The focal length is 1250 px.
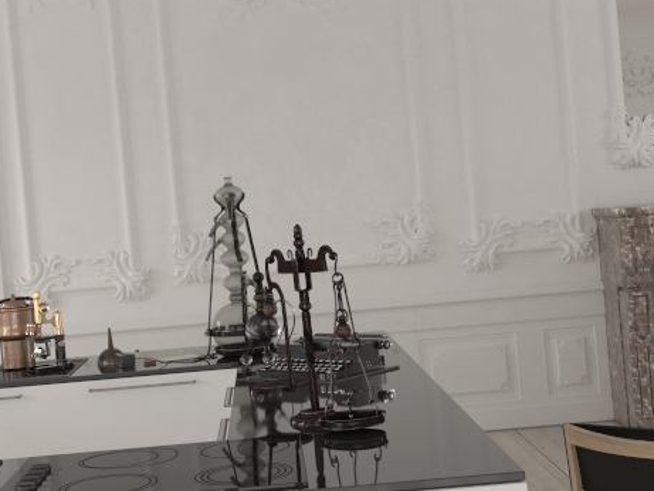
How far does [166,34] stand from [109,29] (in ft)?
1.08

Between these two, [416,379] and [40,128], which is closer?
[416,379]

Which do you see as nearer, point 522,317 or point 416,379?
point 416,379

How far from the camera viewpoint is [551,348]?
741 centimetres

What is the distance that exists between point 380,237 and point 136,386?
3.21 metres

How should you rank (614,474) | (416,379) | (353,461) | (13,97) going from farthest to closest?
(13,97) → (416,379) → (614,474) → (353,461)

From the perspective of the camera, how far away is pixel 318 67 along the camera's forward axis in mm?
7285

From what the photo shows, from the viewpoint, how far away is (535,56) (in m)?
7.35

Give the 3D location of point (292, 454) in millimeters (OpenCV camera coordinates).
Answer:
(-73, 442, 2662)

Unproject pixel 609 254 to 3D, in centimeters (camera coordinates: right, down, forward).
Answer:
(159, 5, 719)

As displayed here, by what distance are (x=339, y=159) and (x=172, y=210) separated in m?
1.02

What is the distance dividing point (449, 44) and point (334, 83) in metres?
0.70

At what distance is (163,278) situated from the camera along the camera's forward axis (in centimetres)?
728

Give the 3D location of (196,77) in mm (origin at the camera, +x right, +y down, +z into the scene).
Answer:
(-760, -979, 7247)

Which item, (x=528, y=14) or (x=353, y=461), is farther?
(x=528, y=14)

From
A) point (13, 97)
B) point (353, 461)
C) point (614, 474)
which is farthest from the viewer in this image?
point (13, 97)

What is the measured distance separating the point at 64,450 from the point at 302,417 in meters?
1.59

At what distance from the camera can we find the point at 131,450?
112 inches

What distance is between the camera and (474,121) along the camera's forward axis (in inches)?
289

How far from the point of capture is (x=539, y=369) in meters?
7.40

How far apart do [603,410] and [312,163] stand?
7.27 feet

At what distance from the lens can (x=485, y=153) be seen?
7353 millimetres

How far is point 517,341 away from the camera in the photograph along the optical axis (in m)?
7.38
